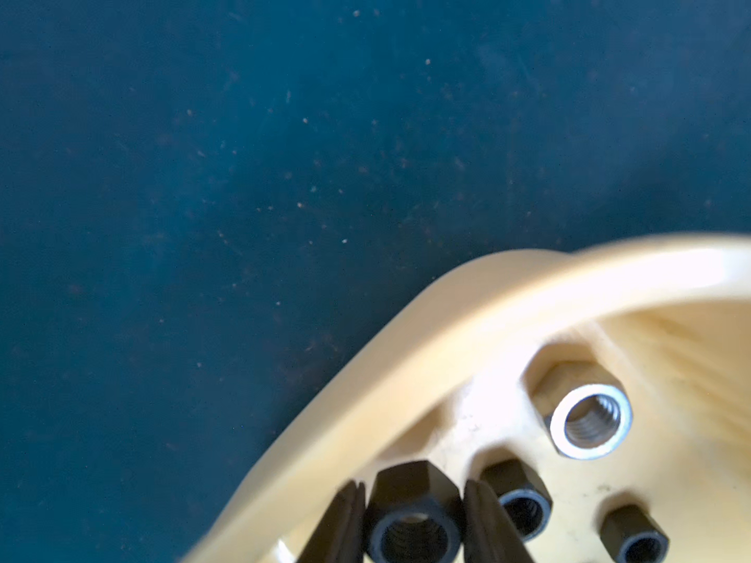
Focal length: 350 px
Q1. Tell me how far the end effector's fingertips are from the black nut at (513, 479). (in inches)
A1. 1.2

